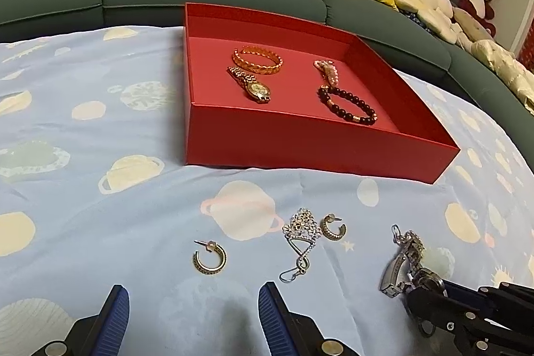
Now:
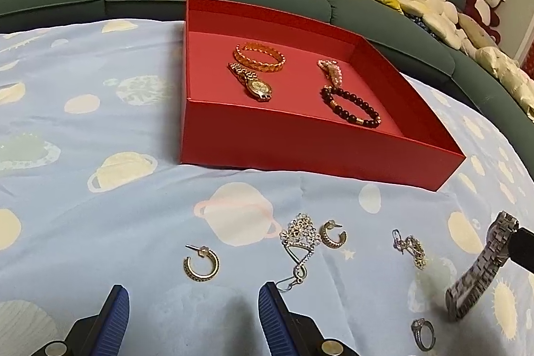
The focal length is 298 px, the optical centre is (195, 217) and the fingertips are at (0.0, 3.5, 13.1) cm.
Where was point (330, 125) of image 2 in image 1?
[328, 123]
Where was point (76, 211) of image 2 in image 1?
[88, 212]
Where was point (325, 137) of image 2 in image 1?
[323, 136]
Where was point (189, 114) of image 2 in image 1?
[193, 118]
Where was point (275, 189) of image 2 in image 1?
[276, 186]
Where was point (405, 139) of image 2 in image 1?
[401, 134]
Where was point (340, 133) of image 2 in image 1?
[338, 131]
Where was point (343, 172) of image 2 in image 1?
[342, 168]
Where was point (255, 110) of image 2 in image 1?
[255, 112]
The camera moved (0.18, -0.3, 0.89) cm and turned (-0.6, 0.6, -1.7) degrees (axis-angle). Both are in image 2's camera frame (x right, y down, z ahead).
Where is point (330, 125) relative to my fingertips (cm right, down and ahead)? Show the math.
Match in image 1: (328, 123)
Lens distortion: too large to triangulate
Depth by eye ≈ 15.4 cm
Right of the camera ≈ 7.8 cm
Down from the camera ≈ -5.4 cm
Offset = (right, down, depth) − fingertips = (7.8, -5.4, 15.4) − (0.0, 3.5, 13.1) = (7.8, -8.9, 2.3) cm
Between the fingers? no
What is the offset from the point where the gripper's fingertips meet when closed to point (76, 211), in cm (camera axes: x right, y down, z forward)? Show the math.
Match in image 1: (88, 212)
Lens distortion: small
Corrected for the turn = (88, 212) rotated by (0.6, -0.6, 1.7) degrees = (85, 206)
Disparity in x = 85 − 76 = 9 px, too small to triangulate
Depth by eye ≈ 15.7 cm
Right of the camera ≈ -6.7 cm
Down from the camera ≈ -0.4 cm
Offset = (right, down, depth) − fingertips = (-6.7, -0.4, 15.7) − (0.0, 3.5, 13.1) = (-6.7, -3.9, 2.6) cm
Between the fingers? no
